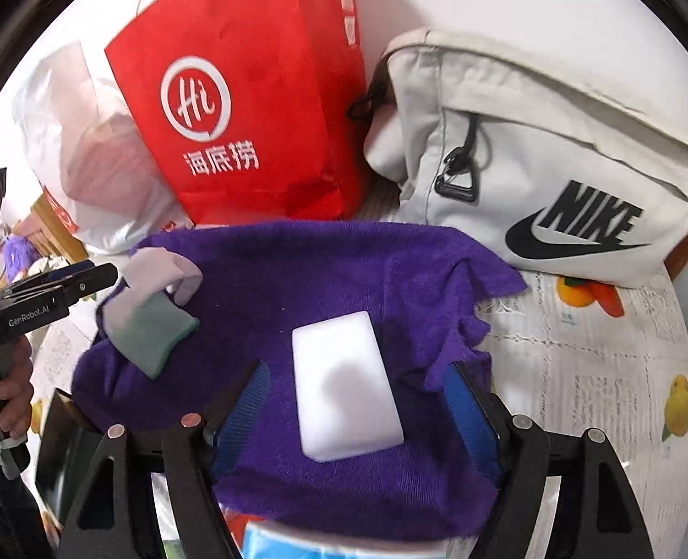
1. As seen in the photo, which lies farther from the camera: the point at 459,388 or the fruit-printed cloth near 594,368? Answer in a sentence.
My answer is the fruit-printed cloth near 594,368.
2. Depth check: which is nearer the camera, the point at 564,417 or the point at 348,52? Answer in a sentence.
It's the point at 564,417.
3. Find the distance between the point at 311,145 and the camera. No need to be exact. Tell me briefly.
20 cm or so.
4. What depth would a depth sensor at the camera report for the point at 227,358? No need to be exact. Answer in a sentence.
I'd estimate 20 cm.
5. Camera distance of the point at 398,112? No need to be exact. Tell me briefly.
Maybe 18 cm.
